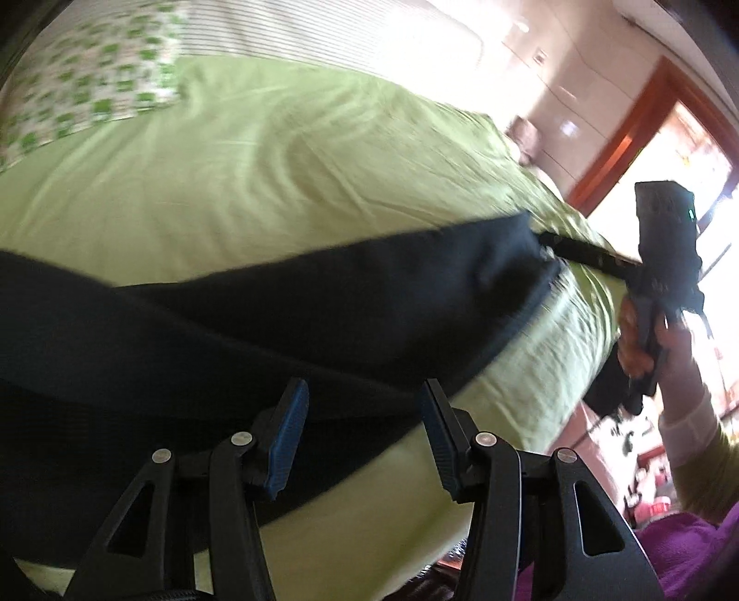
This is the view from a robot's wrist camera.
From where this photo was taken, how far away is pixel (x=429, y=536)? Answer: approx. 138mm
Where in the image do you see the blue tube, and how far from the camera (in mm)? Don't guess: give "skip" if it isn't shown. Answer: skip
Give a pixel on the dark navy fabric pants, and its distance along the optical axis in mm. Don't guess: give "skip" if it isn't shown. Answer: (x=277, y=324), 162mm
